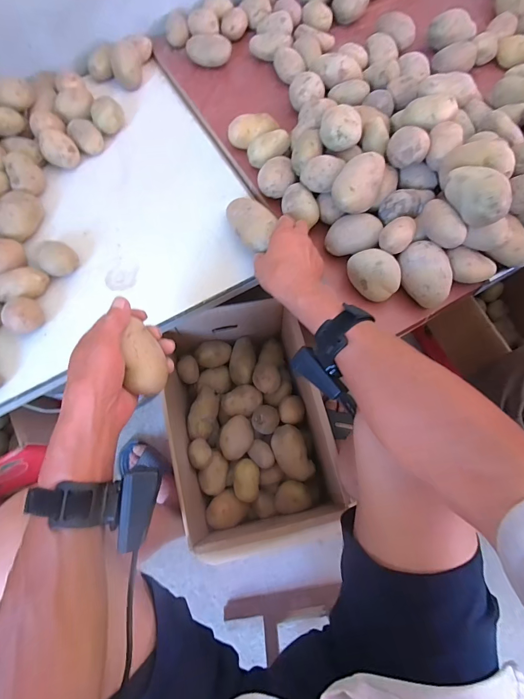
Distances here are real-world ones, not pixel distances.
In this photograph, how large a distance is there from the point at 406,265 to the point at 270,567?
2.176 feet

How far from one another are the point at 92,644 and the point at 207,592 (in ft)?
1.789

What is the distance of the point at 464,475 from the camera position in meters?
0.270

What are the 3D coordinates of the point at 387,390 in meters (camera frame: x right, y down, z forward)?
(0.113, 0.037, 0.317)

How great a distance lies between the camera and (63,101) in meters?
0.621

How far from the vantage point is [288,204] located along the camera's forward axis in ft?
1.725

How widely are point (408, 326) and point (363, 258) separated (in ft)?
0.393

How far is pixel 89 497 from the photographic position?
299 mm

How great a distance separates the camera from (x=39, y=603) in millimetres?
268

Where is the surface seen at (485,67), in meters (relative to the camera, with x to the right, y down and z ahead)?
(0.429, -0.541, 0.677)

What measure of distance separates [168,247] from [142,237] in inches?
1.85

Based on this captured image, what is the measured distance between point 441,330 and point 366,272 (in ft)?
1.179

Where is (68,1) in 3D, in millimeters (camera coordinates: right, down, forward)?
(-332, -596, 605)

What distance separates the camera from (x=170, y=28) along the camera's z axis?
0.692 meters

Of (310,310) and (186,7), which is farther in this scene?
(186,7)

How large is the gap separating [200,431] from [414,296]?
0.477 meters

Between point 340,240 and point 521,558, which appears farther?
point 340,240

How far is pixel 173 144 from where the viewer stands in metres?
0.641

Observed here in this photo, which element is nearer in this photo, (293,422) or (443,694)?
(443,694)

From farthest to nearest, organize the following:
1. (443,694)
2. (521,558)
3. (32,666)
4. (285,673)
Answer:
1. (285,673)
2. (443,694)
3. (32,666)
4. (521,558)

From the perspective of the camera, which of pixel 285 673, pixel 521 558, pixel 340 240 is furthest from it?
pixel 340 240

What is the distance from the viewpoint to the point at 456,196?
17.15 inches

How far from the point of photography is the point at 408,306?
1.643ft
